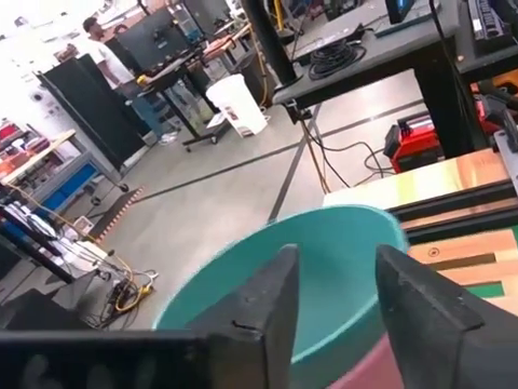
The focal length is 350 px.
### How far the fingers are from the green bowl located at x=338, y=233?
Measured from the fingertips, the green bowl located at x=338, y=233 is 151 millimetres away.

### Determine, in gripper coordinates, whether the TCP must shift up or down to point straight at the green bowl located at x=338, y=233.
For pointing at the green bowl located at x=338, y=233, the required vertical shift in the gripper frame is down.

